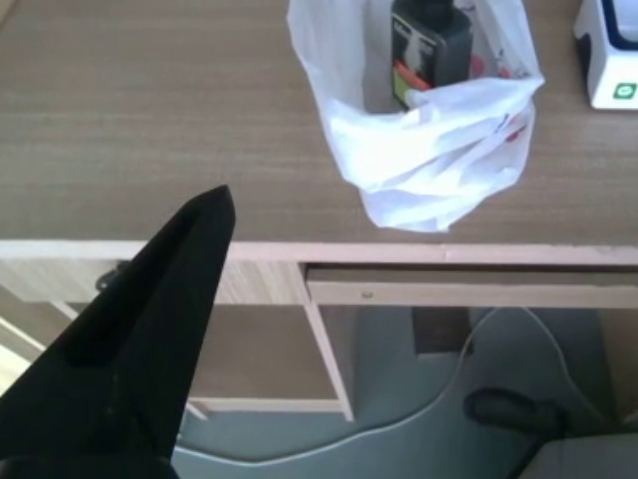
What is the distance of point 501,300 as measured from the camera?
530mm

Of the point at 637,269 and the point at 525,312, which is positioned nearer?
the point at 637,269

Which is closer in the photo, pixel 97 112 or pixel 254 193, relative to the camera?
pixel 254 193

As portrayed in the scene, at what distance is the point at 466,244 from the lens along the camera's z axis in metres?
0.41

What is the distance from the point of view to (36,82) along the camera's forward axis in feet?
1.84

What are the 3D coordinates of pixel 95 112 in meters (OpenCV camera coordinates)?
(-0.198, -0.114, 0.530)

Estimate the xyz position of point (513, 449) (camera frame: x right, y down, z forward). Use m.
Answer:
(0.349, 0.379, 0.984)

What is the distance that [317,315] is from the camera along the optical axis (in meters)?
0.63

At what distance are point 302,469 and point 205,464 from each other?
0.568 ft

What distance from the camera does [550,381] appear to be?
1.04 meters

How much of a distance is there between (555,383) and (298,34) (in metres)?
0.87

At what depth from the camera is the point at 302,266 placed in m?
0.51

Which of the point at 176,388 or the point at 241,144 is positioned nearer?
the point at 176,388

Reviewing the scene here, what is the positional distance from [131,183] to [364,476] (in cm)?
73.1

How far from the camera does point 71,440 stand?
0.08m

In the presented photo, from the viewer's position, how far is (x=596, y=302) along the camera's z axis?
520 millimetres

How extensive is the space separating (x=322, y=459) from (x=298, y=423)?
0.08 meters
